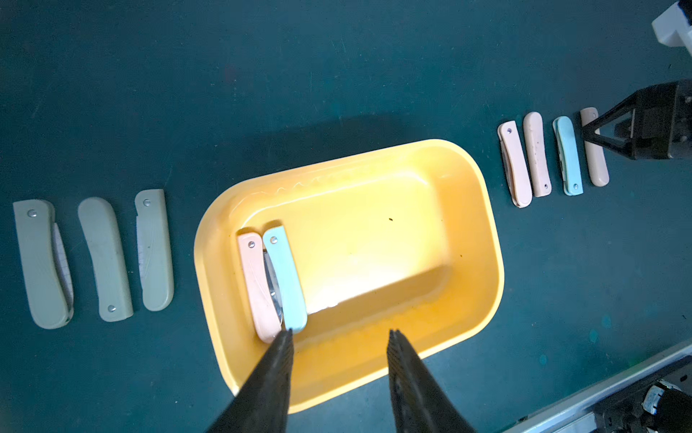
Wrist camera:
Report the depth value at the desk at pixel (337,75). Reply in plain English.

The scene depth at the desk at pixel (337,75) is 25.5 cm.

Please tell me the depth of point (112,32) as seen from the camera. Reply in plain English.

Along the camera's viewing axis, point (112,32) is 21.5 cm out.

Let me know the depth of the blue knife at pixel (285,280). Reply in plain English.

The distance from the camera to the blue knife at pixel (285,280) is 22.8 cm.

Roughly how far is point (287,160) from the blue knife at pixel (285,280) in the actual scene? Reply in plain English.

The segment joining point (287,160) and the blue knife at pixel (285,280) has a length of 11.0 cm.

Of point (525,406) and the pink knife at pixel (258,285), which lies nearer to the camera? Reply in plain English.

Of point (525,406) and the pink knife at pixel (258,285), the one in front from the camera's view is the pink knife at pixel (258,285).

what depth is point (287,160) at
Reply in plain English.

Point (287,160) sits 24.2 cm from the camera.

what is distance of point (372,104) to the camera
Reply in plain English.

The estimated depth of point (372,104) from the camera is 26.2 cm.

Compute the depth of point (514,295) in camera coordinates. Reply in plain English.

Point (514,295) sits 29.3 cm from the camera.

